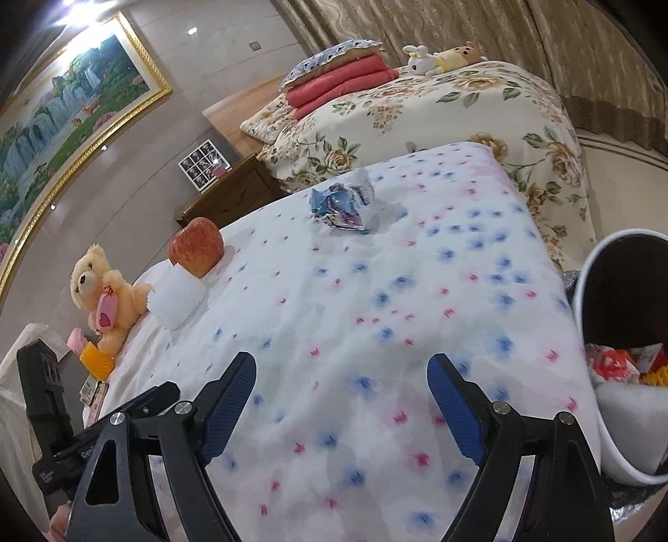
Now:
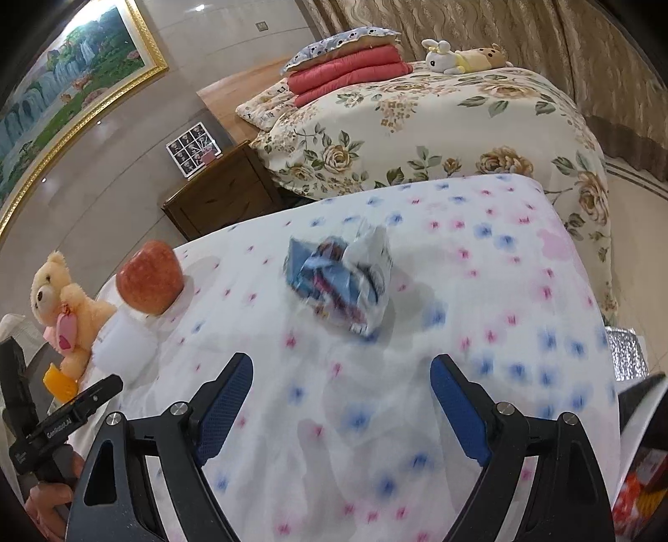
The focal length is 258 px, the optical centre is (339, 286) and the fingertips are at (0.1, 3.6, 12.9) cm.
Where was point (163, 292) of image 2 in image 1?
[210, 253]
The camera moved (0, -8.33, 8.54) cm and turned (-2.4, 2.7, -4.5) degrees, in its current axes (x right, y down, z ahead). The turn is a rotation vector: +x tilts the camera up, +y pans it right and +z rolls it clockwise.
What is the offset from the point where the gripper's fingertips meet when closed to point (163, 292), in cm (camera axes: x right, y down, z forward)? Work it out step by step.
In image 1: (210, 253)
Lens distortion: too large to triangulate
Estimated depth ≈ 24.1 cm
Right of the camera ≈ -19.9 cm
Down from the camera ≈ 0.7 cm
From the fingertips = (right, down, depth) - fingertips = (-19.9, 0.7, 24.1) - (0.1, 3.6, 12.9) = (-20.0, -2.9, 11.2) cm
Would the fingertips close on that exact spot? no
